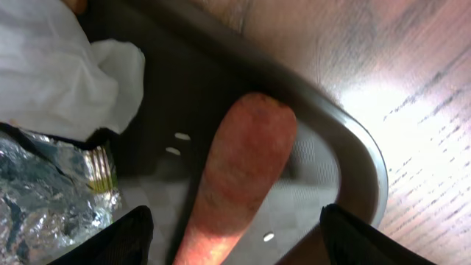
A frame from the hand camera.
how far is the shiny foil wrapper at (59,194) away from the gripper tips
Use millimeters. About 90 mm.
